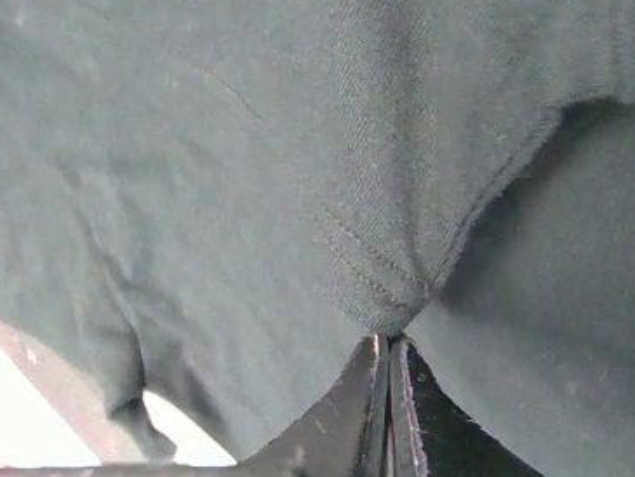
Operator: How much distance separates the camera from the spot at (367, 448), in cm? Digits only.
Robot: 8.6
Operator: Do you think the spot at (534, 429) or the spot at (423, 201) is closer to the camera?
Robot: spot at (423, 201)
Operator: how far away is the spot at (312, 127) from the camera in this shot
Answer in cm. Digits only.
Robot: 15.1
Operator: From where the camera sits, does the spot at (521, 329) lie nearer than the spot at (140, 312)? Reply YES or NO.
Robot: YES
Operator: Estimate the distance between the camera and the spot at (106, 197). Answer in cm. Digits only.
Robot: 23.6
